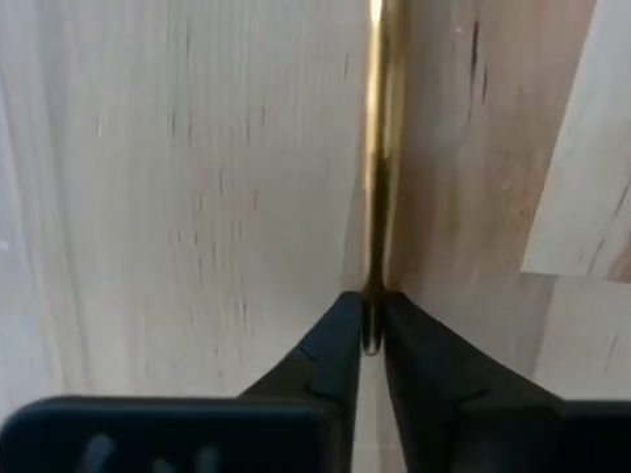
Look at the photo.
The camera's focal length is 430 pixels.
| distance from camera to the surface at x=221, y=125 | 8.0 cm |
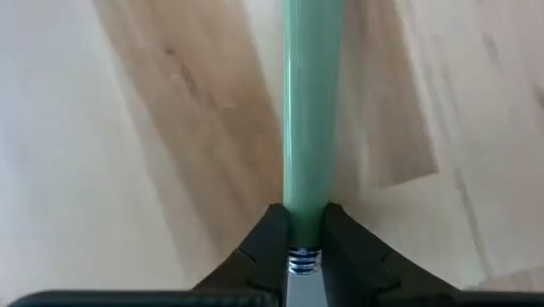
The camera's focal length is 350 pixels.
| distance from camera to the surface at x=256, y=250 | 7.2 cm |
